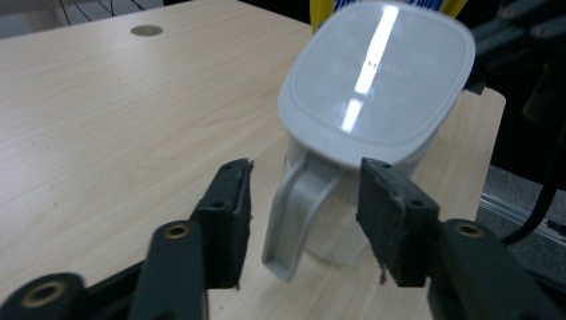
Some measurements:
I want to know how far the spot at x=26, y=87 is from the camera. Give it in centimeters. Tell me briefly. The z-distance from the camera to the spot at x=26, y=87 is 31.1 cm.
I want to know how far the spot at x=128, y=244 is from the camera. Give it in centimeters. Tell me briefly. The z-distance from the camera to the spot at x=128, y=244 is 19.6 cm.
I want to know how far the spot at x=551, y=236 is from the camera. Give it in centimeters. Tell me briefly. The z-distance from the camera to the spot at x=551, y=236 is 100.2 cm.
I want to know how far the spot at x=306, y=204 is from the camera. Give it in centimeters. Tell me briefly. The z-distance from the camera to the spot at x=306, y=204 is 13.7 cm.
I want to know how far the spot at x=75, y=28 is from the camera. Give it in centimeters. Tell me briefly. The z-distance from the camera to the spot at x=75, y=28 is 43.4 cm.
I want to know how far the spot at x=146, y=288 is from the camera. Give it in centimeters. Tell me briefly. The z-distance from the camera to the spot at x=146, y=288 is 5.4 cm.
